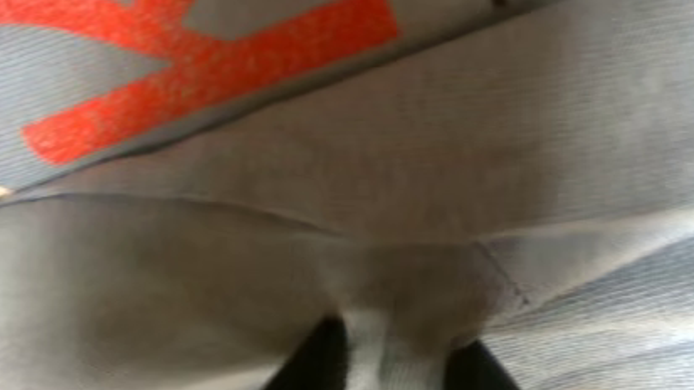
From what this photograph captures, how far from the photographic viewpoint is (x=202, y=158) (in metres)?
0.086

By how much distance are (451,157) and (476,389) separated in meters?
0.031

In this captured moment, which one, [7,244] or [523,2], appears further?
[7,244]

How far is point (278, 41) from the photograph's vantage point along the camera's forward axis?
0.077 m

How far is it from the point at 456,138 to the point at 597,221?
2.5 centimetres

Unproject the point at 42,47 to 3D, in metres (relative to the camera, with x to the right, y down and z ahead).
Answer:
(-0.044, -0.021, 0.082)

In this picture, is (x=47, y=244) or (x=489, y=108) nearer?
(x=489, y=108)

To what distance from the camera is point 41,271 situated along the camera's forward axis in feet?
0.326

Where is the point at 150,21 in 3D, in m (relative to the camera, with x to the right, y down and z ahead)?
(-0.027, -0.024, 0.078)

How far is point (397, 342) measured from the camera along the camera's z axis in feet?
0.317

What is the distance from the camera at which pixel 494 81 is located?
0.242 feet

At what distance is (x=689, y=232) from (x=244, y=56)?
2.85 inches

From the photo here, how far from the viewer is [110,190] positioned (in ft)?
0.299

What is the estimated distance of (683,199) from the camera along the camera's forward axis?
0.248ft

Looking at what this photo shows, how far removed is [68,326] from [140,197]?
1.21 inches

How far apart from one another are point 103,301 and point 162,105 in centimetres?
3.8

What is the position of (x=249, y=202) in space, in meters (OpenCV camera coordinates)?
(-0.015, 0.001, 0.087)

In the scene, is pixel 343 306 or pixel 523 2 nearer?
pixel 523 2

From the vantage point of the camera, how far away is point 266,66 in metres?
0.079

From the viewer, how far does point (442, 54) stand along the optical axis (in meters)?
0.074
